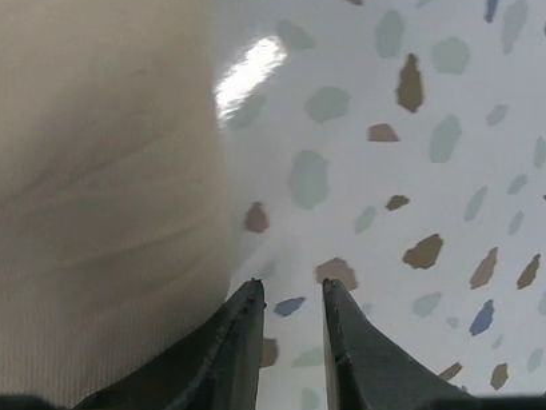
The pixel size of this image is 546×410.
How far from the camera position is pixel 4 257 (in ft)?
0.545

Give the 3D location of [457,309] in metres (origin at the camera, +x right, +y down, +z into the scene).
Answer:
(0.083, 0.047, 0.227)

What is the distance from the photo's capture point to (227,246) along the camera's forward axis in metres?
0.178

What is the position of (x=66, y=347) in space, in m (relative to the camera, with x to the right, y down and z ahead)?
(-0.069, 0.048, 0.181)

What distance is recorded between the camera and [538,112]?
0.209 m

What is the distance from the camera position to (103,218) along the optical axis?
0.173 m

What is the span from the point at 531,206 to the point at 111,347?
18.4cm

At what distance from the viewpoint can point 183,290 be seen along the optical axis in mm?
189

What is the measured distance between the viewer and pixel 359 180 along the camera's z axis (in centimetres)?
18.5

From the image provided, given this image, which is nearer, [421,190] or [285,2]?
[285,2]

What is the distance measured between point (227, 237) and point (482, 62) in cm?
11.5

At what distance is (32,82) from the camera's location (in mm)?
151

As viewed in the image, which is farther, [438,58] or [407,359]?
[438,58]

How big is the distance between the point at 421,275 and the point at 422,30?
9.8 centimetres

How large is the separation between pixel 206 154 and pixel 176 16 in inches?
1.65

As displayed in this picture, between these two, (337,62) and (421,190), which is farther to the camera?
(421,190)

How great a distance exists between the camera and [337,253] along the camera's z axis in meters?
0.192

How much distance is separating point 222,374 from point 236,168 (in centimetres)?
8.5

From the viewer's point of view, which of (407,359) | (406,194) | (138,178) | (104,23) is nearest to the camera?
(407,359)

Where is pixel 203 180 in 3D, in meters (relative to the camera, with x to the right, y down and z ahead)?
(-0.022, -0.008, 0.174)

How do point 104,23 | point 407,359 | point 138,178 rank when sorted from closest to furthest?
point 407,359
point 104,23
point 138,178

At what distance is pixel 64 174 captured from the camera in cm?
16.3

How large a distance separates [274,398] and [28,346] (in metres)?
0.089
